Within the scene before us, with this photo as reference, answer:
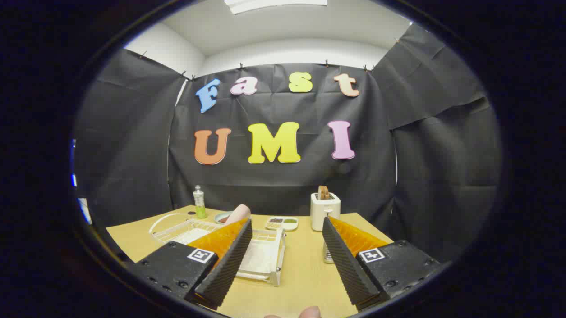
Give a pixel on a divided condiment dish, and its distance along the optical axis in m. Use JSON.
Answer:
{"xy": [283, 223], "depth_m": 0.673}

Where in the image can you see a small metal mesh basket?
(328, 256)

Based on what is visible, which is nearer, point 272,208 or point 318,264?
point 318,264

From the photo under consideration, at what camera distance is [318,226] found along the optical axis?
572 millimetres

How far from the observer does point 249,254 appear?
0.360 meters

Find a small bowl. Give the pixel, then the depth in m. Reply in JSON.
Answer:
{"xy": [222, 216], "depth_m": 0.723}

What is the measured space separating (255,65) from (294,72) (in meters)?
0.399

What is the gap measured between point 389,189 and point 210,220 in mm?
1188

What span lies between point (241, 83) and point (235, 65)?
1.269 feet

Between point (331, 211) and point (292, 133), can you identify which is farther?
point (292, 133)

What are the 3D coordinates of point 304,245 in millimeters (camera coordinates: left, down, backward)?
(-76, 365, -438)

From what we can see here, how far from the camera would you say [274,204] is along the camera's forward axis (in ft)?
3.005

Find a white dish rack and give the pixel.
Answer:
(272, 254)

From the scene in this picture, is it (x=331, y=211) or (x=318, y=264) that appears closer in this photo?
(x=318, y=264)

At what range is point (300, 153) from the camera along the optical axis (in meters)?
0.944

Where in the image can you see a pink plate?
(240, 212)

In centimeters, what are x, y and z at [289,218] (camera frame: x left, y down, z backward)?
(-3.5, 37.9, -74.3)

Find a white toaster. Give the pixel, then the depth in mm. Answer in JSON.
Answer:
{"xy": [321, 213], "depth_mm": 571}

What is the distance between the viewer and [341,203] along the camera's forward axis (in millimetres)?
882

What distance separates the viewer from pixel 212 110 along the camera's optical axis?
1.024 metres

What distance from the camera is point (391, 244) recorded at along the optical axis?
5.7 cm

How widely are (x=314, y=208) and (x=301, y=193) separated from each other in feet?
1.056

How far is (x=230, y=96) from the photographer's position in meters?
1.019
